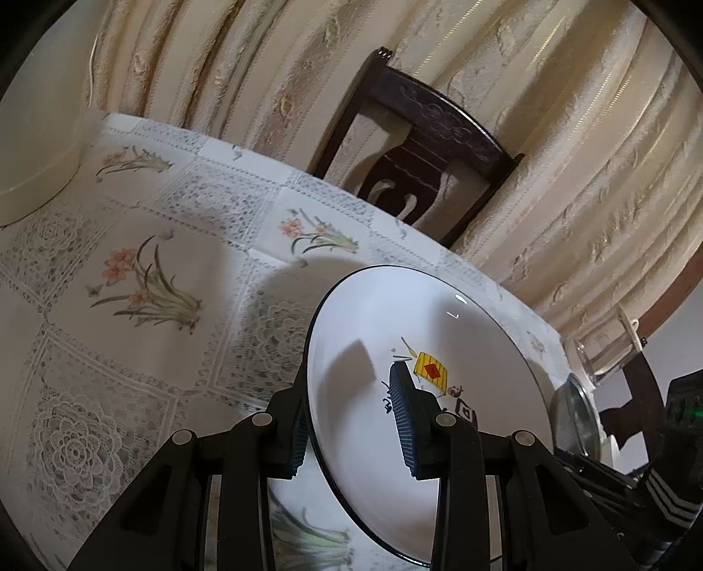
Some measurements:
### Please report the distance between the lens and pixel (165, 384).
~103 mm

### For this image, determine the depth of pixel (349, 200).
~286 mm

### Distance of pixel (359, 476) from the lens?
~107 mm

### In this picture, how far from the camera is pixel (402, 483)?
~117 mm

